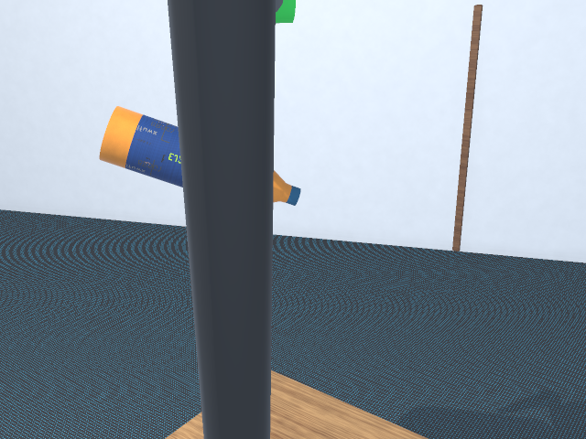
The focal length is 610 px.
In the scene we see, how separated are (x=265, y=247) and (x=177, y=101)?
97 mm

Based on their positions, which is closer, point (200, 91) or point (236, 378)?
point (200, 91)

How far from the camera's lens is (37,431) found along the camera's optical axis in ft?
5.751

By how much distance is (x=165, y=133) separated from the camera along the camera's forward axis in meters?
0.912

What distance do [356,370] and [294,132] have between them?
4.409 feet

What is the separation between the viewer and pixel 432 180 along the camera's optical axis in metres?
2.868

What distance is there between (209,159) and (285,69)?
8.714 feet

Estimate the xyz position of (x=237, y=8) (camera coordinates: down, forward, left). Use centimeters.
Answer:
(-9.2, 26.4, 2.4)

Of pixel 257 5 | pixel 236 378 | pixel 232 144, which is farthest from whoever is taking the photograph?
pixel 236 378

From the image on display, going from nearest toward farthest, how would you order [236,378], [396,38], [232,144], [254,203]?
[232,144], [254,203], [236,378], [396,38]

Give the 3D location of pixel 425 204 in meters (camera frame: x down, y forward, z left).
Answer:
(-0.073, 2.917, -0.637)

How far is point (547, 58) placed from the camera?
2.565 meters

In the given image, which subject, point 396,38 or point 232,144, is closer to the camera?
point 232,144

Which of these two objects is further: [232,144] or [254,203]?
[254,203]

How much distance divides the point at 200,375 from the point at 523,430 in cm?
159.0

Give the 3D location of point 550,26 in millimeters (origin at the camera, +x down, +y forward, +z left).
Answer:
(-802, 2521, -1073)

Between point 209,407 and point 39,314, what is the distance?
87.15 inches

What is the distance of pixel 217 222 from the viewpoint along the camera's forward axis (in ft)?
1.067

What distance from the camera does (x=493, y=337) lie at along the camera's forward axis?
220.6 cm

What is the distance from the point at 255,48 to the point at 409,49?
101.08 inches

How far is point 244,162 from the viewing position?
30.7 cm

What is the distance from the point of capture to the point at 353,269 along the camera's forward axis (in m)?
2.770

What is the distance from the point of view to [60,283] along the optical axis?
8.712 ft
